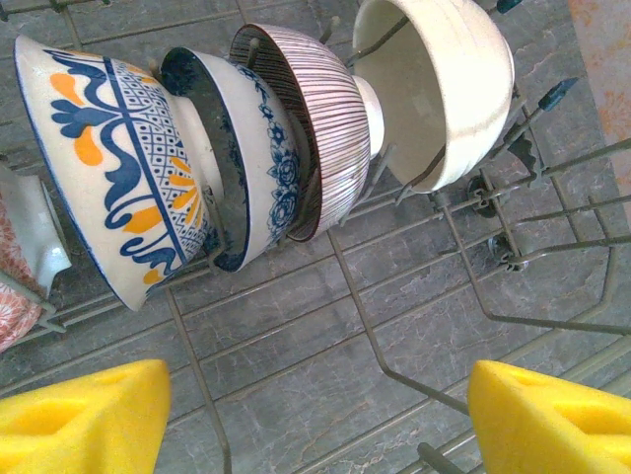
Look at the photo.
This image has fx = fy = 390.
Relative to the gripper's fingertips, the more distant of the striped bowl at (312,83) and the cream bowl at (441,76) is the cream bowl.
To reach the cream bowl at (441,76), the blue floral bowl at (244,116) would have to move horizontally in the image, toward the right.
The vertical direction in the image that takes the gripper away from the blue floral bowl at (244,116) is down.
